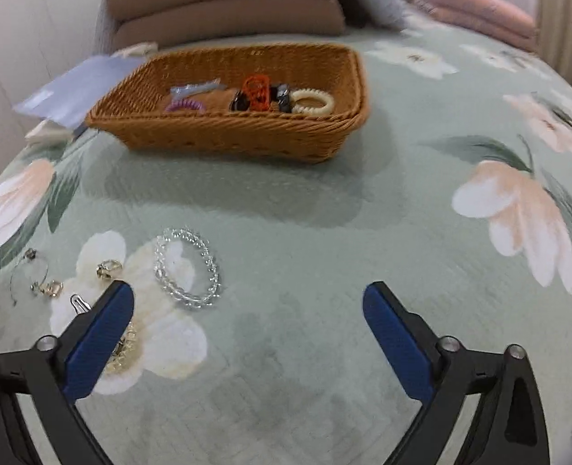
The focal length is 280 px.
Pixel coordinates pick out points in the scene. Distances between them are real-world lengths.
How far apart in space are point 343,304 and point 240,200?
0.123 metres

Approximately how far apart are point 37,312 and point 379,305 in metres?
0.267

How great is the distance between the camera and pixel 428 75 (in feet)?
1.327

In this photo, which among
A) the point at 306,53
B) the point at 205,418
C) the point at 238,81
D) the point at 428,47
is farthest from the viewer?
the point at 428,47

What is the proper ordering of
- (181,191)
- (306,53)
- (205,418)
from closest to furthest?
(205,418) < (181,191) < (306,53)

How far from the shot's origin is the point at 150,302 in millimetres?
185

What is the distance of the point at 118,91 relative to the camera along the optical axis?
27.0 cm

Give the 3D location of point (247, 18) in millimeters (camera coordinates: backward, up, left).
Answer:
(-513, 499, 75)

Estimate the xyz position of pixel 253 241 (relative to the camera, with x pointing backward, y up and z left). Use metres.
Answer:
(-0.215, -0.007, 0.025)

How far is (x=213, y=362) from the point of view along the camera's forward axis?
162mm

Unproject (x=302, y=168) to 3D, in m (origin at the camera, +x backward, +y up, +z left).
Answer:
(-0.261, 0.060, -0.016)

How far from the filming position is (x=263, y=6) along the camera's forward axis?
49.4 centimetres

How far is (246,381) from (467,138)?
0.356 m

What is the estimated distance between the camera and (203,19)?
0.508 meters

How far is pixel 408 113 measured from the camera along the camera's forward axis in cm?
31.9

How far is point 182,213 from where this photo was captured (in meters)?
0.232

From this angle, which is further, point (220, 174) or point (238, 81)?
point (238, 81)

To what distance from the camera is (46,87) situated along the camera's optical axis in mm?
338

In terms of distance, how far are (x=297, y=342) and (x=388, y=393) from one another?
0.230 feet

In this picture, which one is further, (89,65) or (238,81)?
(89,65)

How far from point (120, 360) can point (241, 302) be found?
98 millimetres

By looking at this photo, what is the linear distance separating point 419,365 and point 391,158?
23.8 centimetres

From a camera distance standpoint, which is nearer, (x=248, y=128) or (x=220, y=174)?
(x=248, y=128)
